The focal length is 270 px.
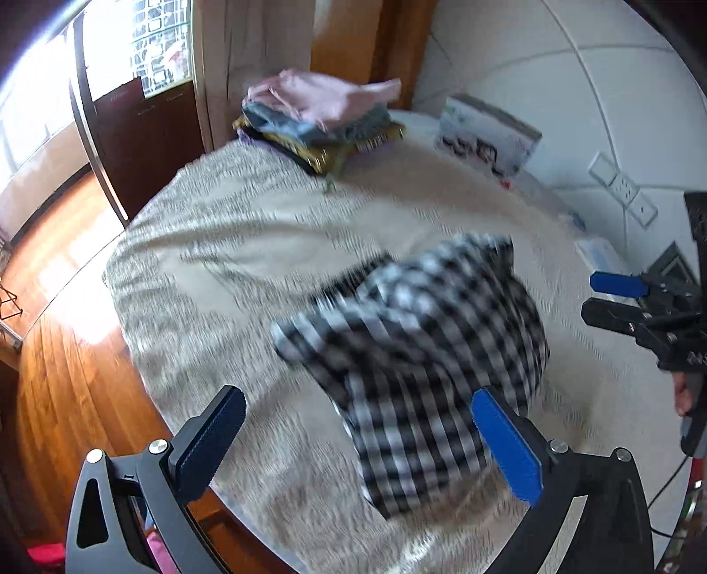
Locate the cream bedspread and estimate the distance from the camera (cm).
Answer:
[248, 247], 30.8 cm

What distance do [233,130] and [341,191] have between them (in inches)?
44.17

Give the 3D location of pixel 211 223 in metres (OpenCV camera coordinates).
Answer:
(-0.200, -0.113, 0.323)

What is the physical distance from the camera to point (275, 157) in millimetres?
424

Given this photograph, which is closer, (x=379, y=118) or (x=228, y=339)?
(x=228, y=339)

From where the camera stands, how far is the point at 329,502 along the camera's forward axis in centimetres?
18.2

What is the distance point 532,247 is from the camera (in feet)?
1.269

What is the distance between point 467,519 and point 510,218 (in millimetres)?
461

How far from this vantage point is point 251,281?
0.929 feet

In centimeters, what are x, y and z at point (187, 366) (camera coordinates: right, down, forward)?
(-16.6, 6.0, 22.4)

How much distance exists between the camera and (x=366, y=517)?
17.8 cm

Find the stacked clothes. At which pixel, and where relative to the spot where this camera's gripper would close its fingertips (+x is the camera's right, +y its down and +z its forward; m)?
(318,119), offset (-0.061, -0.329, 0.225)

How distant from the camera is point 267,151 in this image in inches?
17.06

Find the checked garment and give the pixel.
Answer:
[420, 353]

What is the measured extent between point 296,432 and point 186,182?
439 mm

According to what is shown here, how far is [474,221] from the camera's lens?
0.392 metres

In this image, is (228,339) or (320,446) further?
(228,339)

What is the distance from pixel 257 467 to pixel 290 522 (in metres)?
0.056

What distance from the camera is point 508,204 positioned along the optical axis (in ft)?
1.451

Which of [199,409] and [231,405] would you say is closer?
[231,405]
